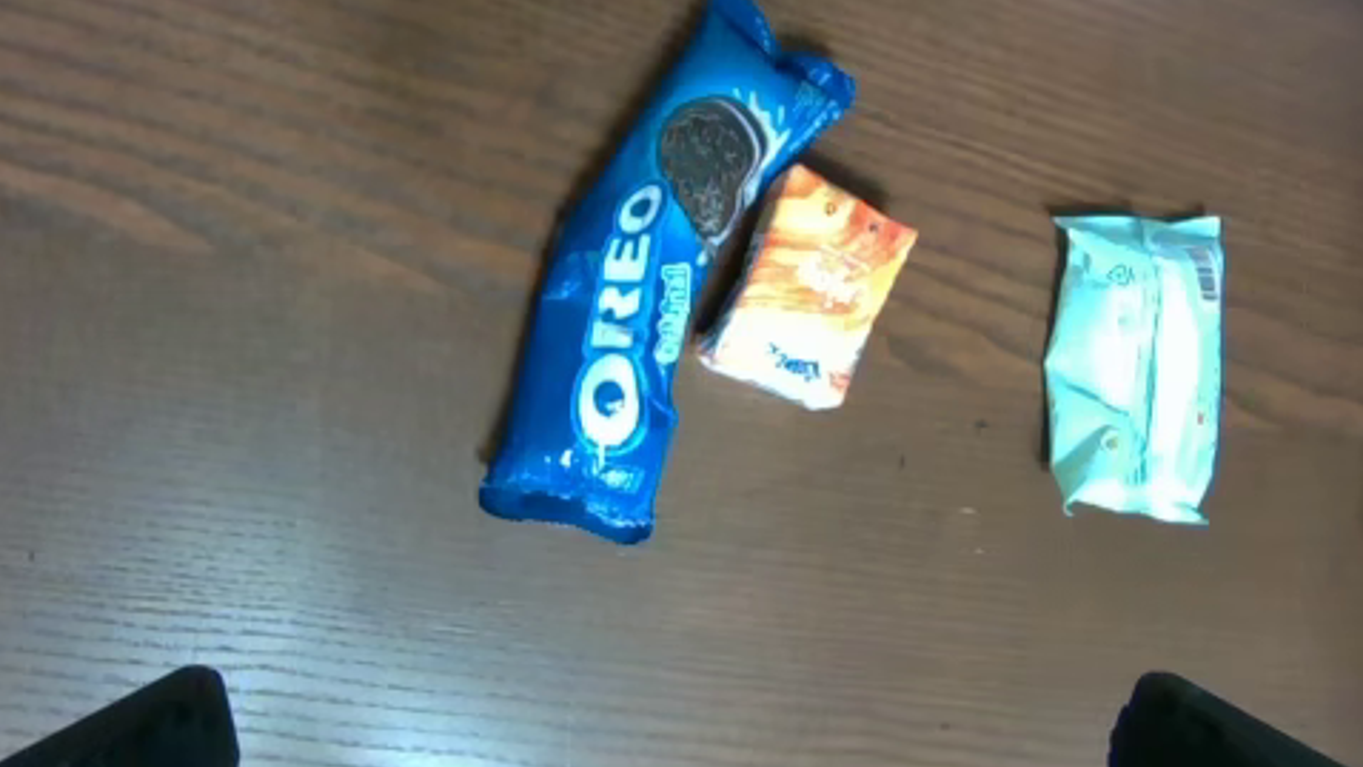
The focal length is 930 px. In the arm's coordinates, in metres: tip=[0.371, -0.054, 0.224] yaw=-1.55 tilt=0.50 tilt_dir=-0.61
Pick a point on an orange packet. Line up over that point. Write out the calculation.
Orange packet: pixel (828, 249)
Where the gripper would land: (455, 456)
Offset right in the image ≈ 0.121 m
Offset up in the image ≈ 0.072 m
Image right, in the arm's axes = (cos(yaw), sin(yaw)) = (cos(-1.55), sin(-1.55)) = (0.021, -1.000)
Image up, in the arm's axes = (-sin(yaw), cos(yaw)) = (1.000, 0.021)
Move = offset right × image right + offset up × image up = 0.121 × (0.021, -1.000) + 0.072 × (1.000, 0.021) = (0.075, -0.119) m
Target = tip + move = (0.371, -0.054) + (0.075, -0.119) = (0.446, -0.173) m
Distance to move = √(0.075² + (-0.119)²) = 0.141 m
Lined up before the move (within 0.02 m)? 0.141 ≥ 0.02, so no
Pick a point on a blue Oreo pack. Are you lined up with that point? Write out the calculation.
Blue Oreo pack: pixel (748, 104)
Where the gripper would land: (455, 456)
Offset right in the image ≈ 0.090 m
Offset up in the image ≈ 0.118 m
Image right, in the arm's axes = (cos(yaw), sin(yaw)) = (cos(-1.55), sin(-1.55)) = (0.021, -1.000)
Image up, in the arm's axes = (-sin(yaw), cos(yaw)) = (1.000, 0.021)
Move = offset right × image right + offset up × image up = 0.090 × (0.021, -1.000) + 0.118 × (1.000, 0.021) = (0.120, -0.088) m
Target = tip + move = (0.371, -0.054) + (0.120, -0.088) = (0.491, -0.142) m
Distance to move = √(0.120² + (-0.088)²) = 0.149 m
Lined up (within 0.02 m)? 0.149 ≥ 0.02, so no
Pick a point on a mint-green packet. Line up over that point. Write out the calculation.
Mint-green packet: pixel (1133, 340)
Where the gripper would land: (455, 456)
Offset right in the image ≈ 0.255 m
Offset up in the image ≈ 0.043 m
Image right, in the arm's axes = (cos(yaw), sin(yaw)) = (cos(-1.55), sin(-1.55)) = (0.021, -1.000)
Image up, in the arm's axes = (-sin(yaw), cos(yaw)) = (1.000, 0.021)
Move = offset right × image right + offset up × image up = 0.255 × (0.021, -1.000) + 0.043 × (1.000, 0.021) = (0.048, -0.254) m
Target = tip + move = (0.371, -0.054) + (0.048, -0.254) = (0.419, -0.308) m
Distance to move = √(0.048² + (-0.254)²) = 0.258 m
Lined up before the move (within 0.02 m)? 0.258 ≥ 0.02, so no
